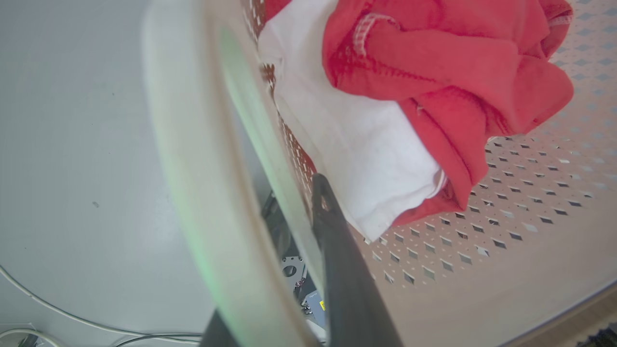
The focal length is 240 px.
How far is pixel (181,274) from where the picture was taken? In millimeters, please. No need to be exact. Don't use digits. Four hundred eighty-two millimetres.
Need to know the nearer one: pixel (115,92) or pixel (132,239). Pixel (115,92).
How far back from the lens is pixel (189,287)? In millimeters, please. No need to be exact. Don't use digits. Four hundred ninety-six millimetres.
